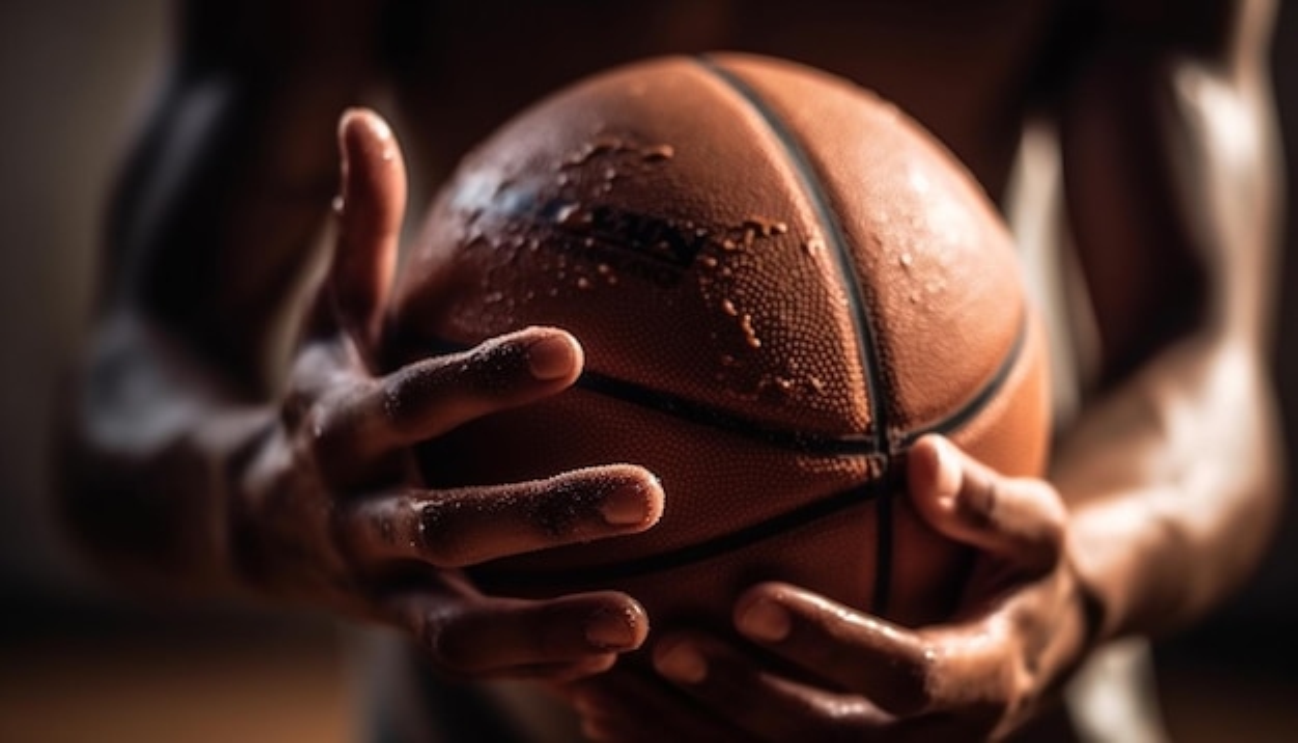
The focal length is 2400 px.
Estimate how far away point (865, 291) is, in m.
0.873
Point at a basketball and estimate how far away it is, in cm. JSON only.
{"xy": [735, 328], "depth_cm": 85.0}
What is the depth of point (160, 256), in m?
1.153
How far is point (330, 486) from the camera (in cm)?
86.3
